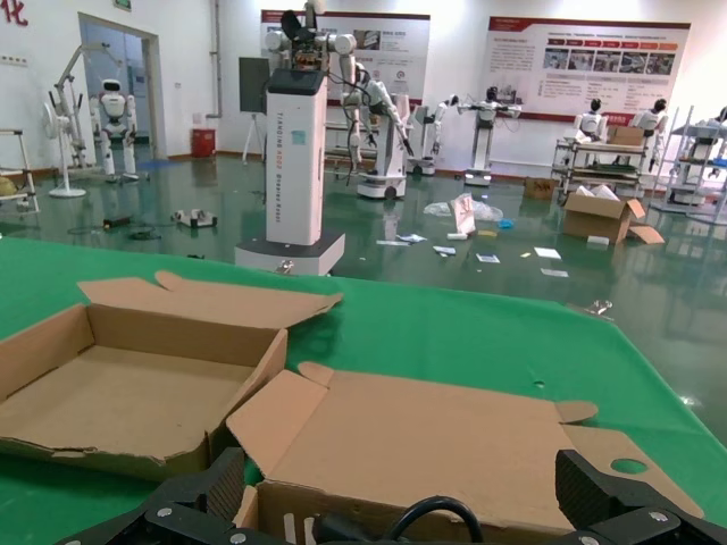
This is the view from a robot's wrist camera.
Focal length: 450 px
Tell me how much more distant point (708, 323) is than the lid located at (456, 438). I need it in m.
Around 2.40 metres deeper.
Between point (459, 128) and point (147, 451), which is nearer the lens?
Point (147, 451) is nearer the lens.
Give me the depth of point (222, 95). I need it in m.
About 7.18 metres.
